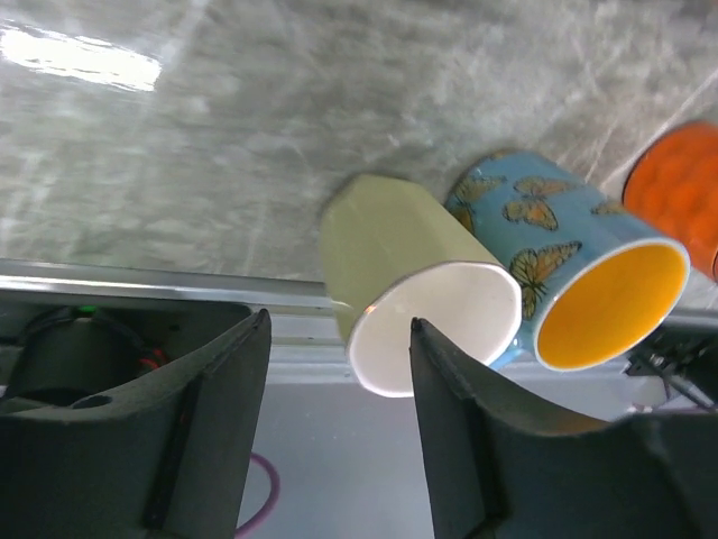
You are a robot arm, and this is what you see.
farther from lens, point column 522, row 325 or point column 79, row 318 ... Point column 79, row 318.
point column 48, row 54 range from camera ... 19.0 centimeters.
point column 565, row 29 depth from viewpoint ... 24.4 centimeters.
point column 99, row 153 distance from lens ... 21.9 centimeters.
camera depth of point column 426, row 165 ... 27.2 centimeters.
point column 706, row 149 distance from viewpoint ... 27.9 centimeters.
